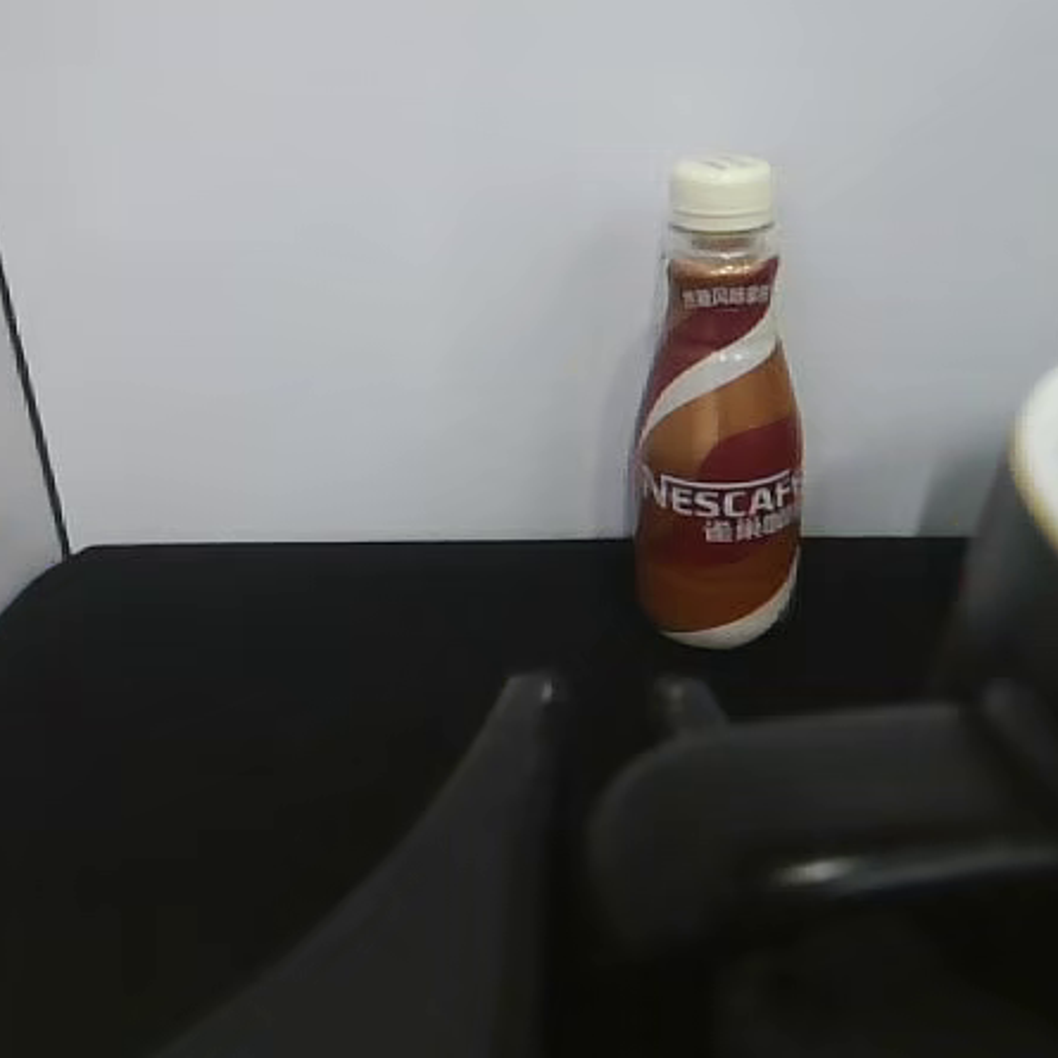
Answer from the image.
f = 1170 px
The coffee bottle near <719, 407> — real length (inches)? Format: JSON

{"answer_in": 6.2}

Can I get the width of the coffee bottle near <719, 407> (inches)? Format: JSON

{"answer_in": 1.9}

